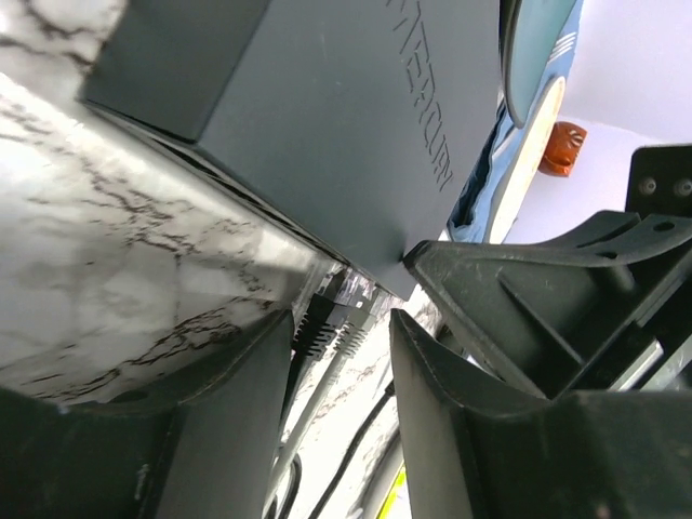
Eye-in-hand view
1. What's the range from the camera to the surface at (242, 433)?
10.3 cm
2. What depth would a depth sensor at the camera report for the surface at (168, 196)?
8.6 cm
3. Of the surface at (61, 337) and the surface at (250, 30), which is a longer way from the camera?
the surface at (61, 337)
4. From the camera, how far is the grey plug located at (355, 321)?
17.3 cm
